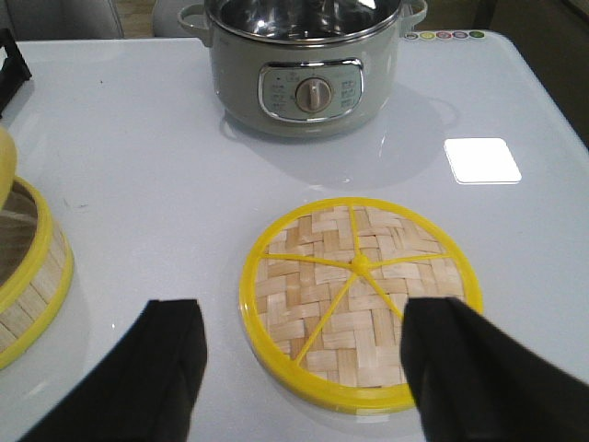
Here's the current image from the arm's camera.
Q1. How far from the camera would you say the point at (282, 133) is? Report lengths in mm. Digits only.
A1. 562

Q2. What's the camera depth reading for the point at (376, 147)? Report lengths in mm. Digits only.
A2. 582

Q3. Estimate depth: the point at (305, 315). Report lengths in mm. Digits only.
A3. 386

